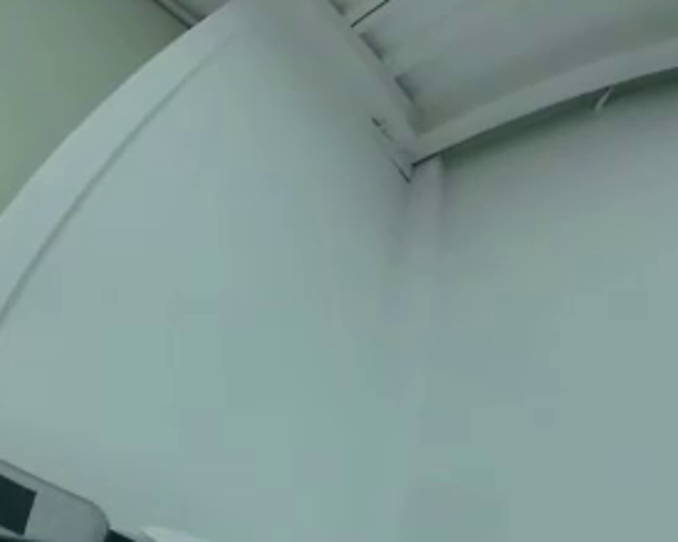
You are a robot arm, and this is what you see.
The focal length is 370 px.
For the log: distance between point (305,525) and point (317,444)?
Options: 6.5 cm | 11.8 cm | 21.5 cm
21.5 cm
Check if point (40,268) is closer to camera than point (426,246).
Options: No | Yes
Yes
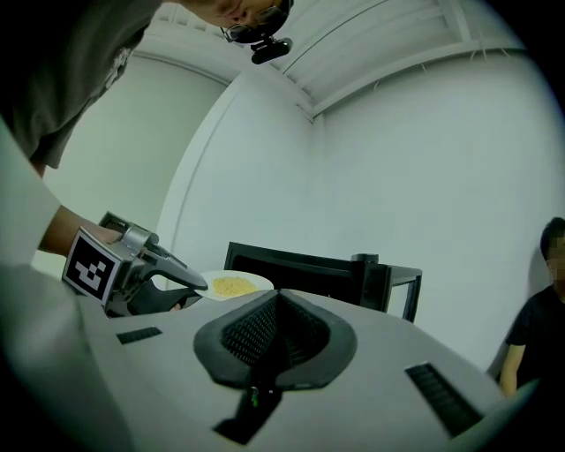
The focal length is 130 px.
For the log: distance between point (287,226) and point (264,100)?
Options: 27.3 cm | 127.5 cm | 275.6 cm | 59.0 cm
127.5 cm
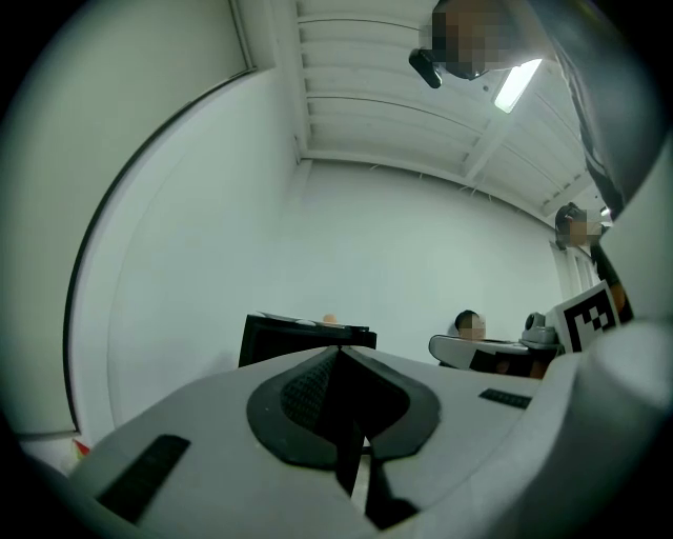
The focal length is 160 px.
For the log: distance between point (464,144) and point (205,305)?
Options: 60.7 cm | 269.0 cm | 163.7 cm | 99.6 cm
269.0 cm
